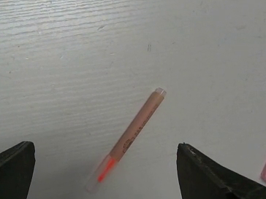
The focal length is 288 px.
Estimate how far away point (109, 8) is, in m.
0.26
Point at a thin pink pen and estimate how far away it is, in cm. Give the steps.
Pixel: (131, 135)
Edges: (88, 191), (163, 89)
Apparent size = √((163 - 88)² + (191 - 89)²) = 127 px
True size ≈ 12.3 cm
Depth = focal length · true size / apparent size = 288 · 12.3 / 127 = 27.9 cm
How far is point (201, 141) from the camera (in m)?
0.30
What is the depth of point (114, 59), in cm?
26.5
